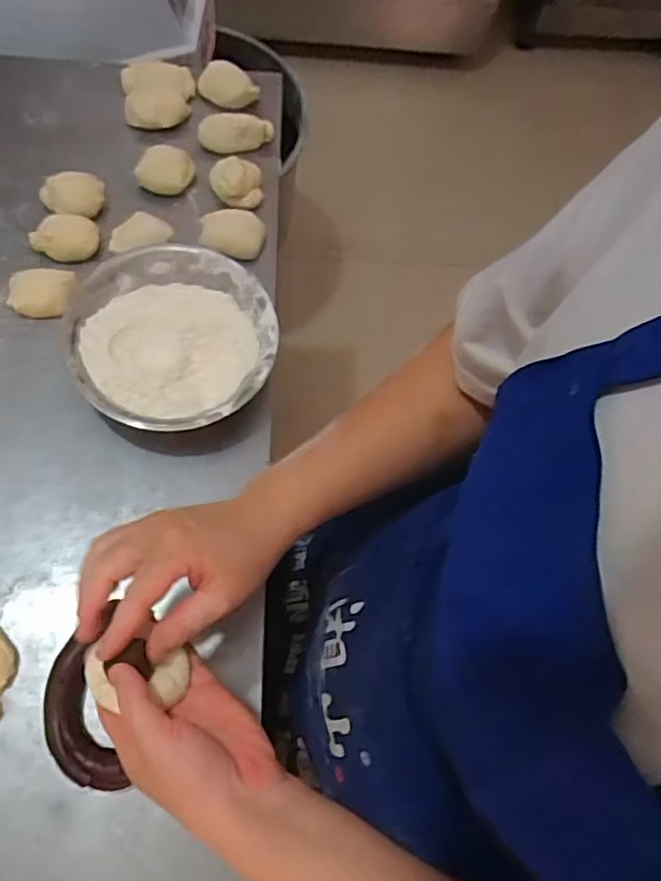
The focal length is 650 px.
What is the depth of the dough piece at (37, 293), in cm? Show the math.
Edge pixels: (7, 293), (70, 293)
Actual size ≈ 6.3 cm
Size in the image = 70 - 7 = 63 px
Distance = focal length × actual size / size in the image = 650 × 6.3 / 63 = 65.0 cm
